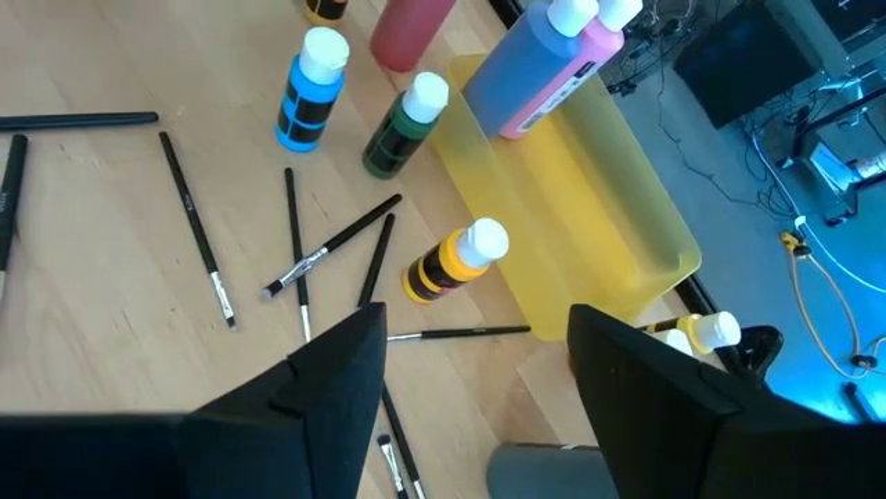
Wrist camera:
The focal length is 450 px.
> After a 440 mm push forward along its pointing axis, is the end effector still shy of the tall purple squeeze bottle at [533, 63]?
no
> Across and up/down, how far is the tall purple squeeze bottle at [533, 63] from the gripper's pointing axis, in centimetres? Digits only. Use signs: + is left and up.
-5.6, 6.6
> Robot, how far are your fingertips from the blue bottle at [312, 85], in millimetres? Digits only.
230
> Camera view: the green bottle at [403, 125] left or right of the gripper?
left
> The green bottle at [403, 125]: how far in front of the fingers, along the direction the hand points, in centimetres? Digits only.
22.7
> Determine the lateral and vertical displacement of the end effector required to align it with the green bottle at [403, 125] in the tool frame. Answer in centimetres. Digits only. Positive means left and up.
3.7, 2.4
